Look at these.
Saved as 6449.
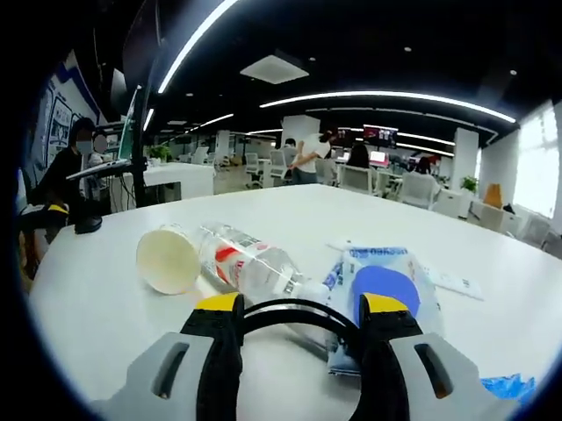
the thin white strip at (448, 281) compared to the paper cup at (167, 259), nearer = paper cup
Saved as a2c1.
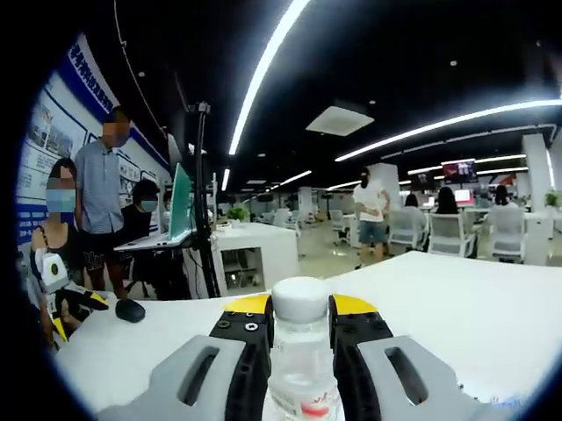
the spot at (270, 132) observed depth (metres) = 3.833
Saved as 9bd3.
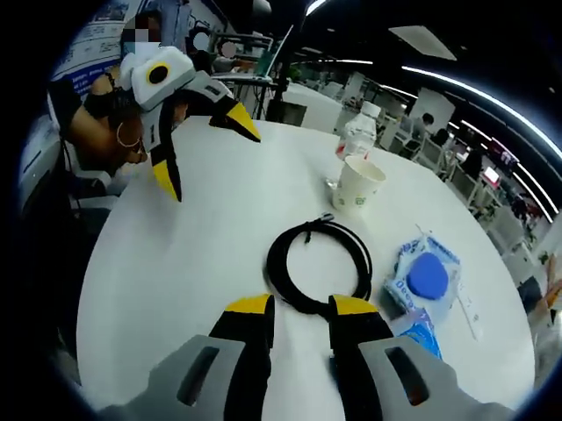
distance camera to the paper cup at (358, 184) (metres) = 0.265
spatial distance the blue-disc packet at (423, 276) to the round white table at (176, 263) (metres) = 0.337
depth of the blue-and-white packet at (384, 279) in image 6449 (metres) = 0.203
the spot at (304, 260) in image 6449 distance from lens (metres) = 0.277
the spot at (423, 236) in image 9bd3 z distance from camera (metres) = 0.319
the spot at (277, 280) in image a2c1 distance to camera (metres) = 1.931
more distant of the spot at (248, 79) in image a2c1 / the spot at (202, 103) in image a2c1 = spot at (248, 79) in image a2c1
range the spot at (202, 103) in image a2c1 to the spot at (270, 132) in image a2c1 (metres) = 3.460
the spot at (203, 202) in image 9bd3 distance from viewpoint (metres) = 0.244
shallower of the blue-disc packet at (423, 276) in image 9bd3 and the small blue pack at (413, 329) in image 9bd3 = small blue pack
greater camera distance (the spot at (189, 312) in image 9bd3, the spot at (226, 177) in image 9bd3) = spot at (226, 177) in image 9bd3
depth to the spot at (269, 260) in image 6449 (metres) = 0.169
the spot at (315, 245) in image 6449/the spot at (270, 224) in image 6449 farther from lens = spot at (270, 224) in image 6449
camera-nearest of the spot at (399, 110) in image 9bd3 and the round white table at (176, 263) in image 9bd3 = round white table at (176, 263) in image 9bd3
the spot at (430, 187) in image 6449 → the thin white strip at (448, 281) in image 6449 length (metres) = 2.442
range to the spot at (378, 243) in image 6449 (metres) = 0.348
